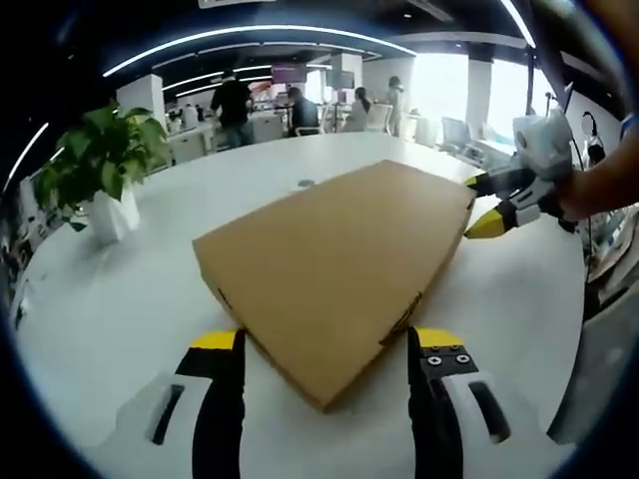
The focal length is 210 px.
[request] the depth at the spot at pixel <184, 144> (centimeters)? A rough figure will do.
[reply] 215
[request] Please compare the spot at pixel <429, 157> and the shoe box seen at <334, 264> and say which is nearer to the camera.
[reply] shoe box seen at <334, 264>
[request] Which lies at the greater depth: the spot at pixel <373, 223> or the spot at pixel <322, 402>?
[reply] spot at pixel <373, 223>
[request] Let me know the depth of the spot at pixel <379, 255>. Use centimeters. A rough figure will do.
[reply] 13
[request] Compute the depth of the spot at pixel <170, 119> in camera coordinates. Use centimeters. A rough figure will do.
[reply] 367
